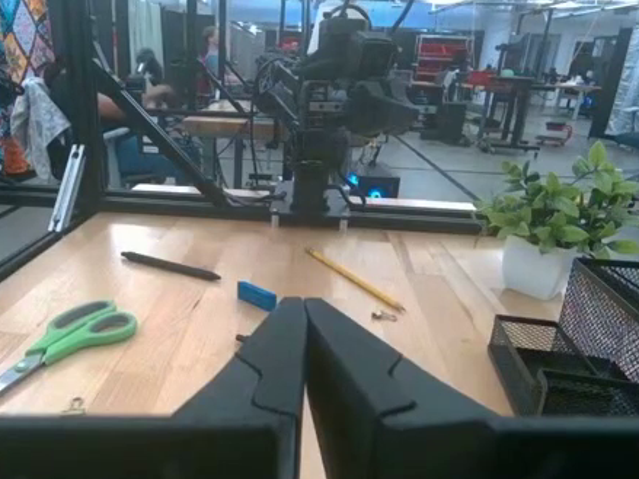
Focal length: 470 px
how far away is the scissors at [60, 348] from the camera in this shot
Tell me briefly.
Answer: It's 371 mm away.
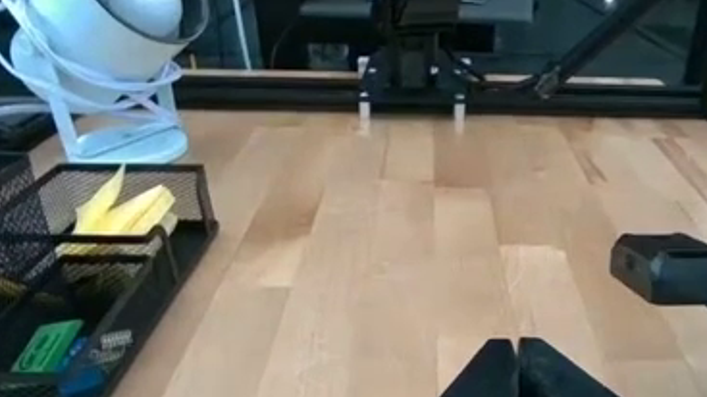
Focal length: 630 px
how far away is the organizer at [8, 293] from the camera in this shot
Tell me briefly.
Answer: It's 362 mm away.
